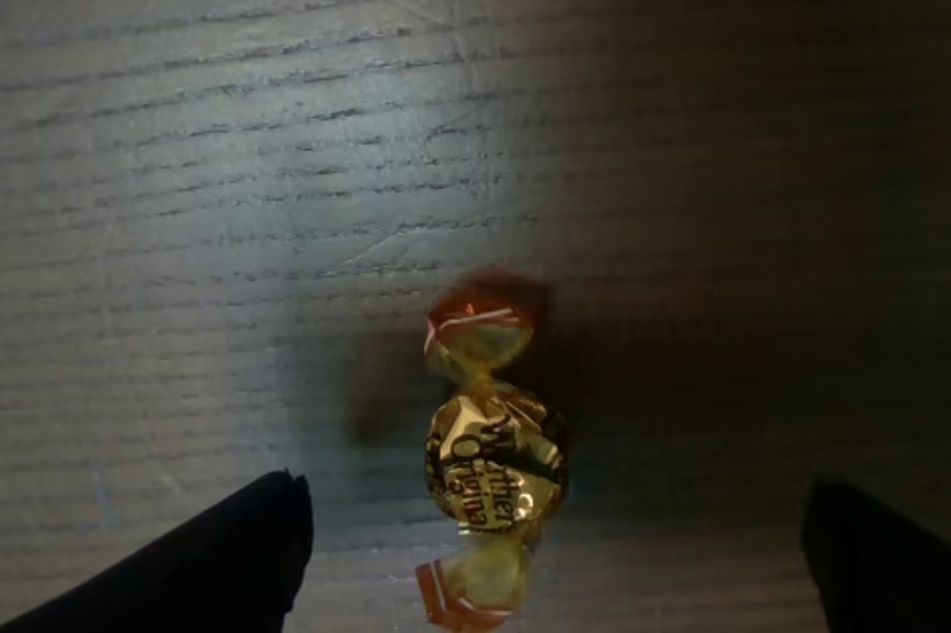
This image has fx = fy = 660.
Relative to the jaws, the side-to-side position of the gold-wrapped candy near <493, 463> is 0.4 in to the left.
